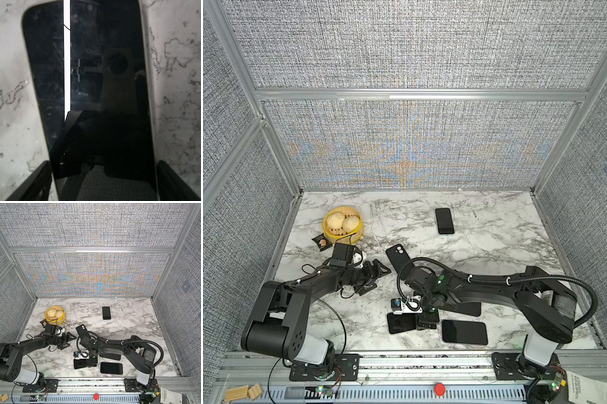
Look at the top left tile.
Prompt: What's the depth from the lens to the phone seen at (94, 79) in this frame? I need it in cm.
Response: 9.1cm

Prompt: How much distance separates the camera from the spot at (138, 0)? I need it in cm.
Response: 7.8cm

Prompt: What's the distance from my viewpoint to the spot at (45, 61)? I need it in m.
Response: 0.092m

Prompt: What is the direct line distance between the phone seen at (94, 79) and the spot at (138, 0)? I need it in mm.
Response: 53mm

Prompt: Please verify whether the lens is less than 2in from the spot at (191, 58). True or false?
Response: false

